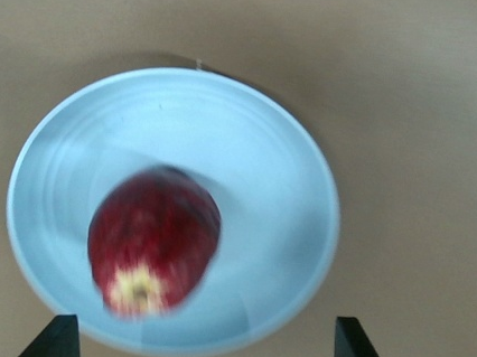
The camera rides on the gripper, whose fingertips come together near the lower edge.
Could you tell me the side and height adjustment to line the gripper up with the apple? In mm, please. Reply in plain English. 30 mm to the left and 26 mm up to line up with the apple.
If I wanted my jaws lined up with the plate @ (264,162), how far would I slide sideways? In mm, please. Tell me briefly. 29 mm to the right or so.
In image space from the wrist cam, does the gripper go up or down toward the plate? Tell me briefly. Up, in the camera frame.
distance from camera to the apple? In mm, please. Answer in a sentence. I'd say 215 mm.
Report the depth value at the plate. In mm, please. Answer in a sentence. That's 273 mm.
